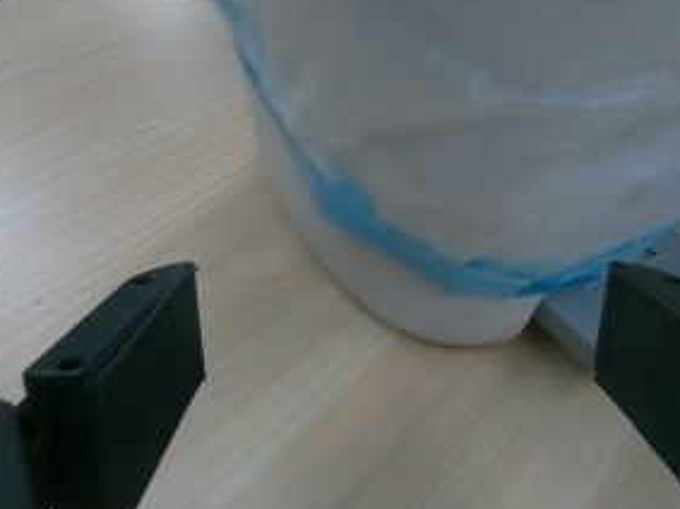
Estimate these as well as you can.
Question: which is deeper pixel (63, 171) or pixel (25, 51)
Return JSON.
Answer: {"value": "pixel (25, 51)"}

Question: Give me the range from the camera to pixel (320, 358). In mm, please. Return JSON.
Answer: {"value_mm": 194}

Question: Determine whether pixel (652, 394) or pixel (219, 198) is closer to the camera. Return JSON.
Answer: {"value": "pixel (652, 394)"}

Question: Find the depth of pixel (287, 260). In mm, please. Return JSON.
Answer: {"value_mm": 226}

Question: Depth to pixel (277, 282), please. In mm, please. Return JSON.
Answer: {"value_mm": 218}

